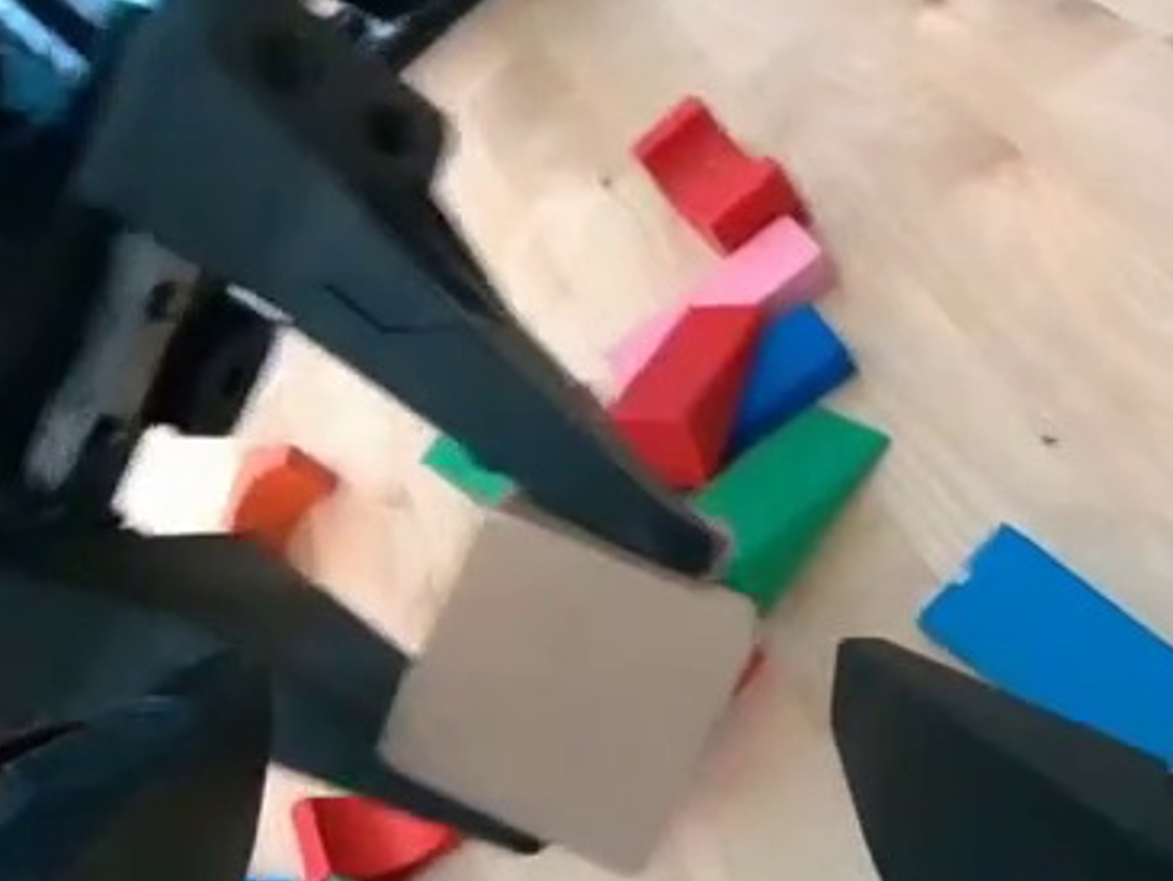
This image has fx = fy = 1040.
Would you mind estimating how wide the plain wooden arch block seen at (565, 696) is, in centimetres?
2.9 cm
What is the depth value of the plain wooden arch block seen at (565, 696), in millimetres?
103 mm
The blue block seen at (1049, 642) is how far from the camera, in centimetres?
23.6 cm
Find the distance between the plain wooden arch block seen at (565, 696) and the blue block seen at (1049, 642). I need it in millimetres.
181 mm
